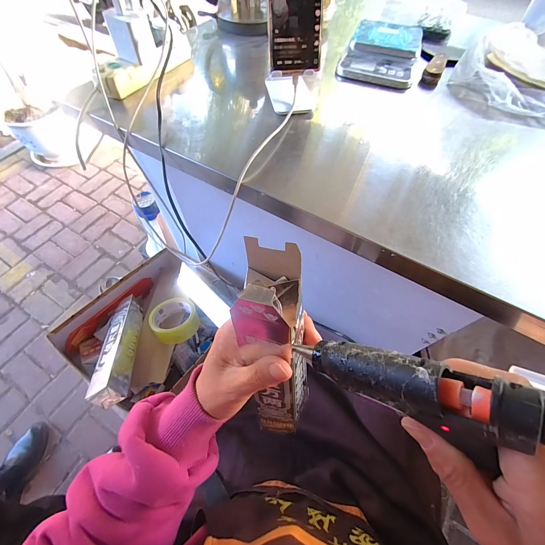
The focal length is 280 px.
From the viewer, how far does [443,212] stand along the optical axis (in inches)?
13.12

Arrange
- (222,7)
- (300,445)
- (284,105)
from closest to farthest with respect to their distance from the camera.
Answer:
(284,105), (300,445), (222,7)

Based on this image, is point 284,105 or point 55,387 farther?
point 55,387

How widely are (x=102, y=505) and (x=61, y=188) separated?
1.59m

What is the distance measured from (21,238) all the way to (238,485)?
142.6 centimetres

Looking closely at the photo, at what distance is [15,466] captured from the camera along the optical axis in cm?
82.9

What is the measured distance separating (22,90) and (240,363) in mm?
1769

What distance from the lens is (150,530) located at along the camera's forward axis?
0.790 feet

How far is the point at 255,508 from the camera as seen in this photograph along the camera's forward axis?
317 mm

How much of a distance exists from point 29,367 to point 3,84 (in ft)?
5.28

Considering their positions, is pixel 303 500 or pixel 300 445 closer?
pixel 303 500

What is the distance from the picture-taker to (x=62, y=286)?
1.15 m

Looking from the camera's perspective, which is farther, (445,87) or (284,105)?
(445,87)

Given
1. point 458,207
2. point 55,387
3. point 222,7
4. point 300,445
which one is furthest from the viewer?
point 55,387

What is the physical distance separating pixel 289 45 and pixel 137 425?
0.49 metres

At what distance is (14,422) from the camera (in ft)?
3.00

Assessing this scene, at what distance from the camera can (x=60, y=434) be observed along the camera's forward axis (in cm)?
91.2

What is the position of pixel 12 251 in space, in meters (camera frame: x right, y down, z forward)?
(-1.125, -0.091, 1.192)

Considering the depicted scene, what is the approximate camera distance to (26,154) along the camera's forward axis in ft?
4.76

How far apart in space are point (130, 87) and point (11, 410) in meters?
1.12

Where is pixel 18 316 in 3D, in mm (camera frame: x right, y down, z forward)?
(-992, 172, 1078)

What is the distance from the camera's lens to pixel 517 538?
0.13 m

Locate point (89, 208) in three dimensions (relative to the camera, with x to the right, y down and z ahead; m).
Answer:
(-0.880, -0.310, 1.328)
